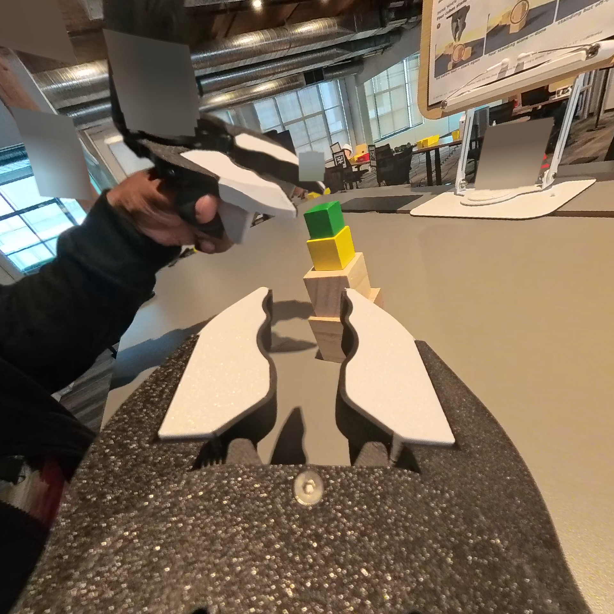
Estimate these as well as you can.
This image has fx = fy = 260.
How far does the instruction board near (498, 50) lie from the point of view of this shot? Tell me briefly.
Somewhere near 38.8 cm.
Which is closer: the green cube near (324, 219), the surface at (153, 338)? Tell me briefly.
The green cube near (324, 219) is closer to the camera.
How far would I have to move to get from the green cube near (324, 219) to the instruction board near (498, 50) in a straight line? Tell me briefly.
I get 47.4 cm.
Is the surface at (418, 519) less than 2 cm out from the lens? Yes or no?
no
Need to know if the surface at (318, 389) is further from the camera than the surface at (208, 610). Yes or no?
yes
The surface at (26, 566) and the surface at (357, 357): which is further from the camera? Tell me briefly.
That's the surface at (26, 566).
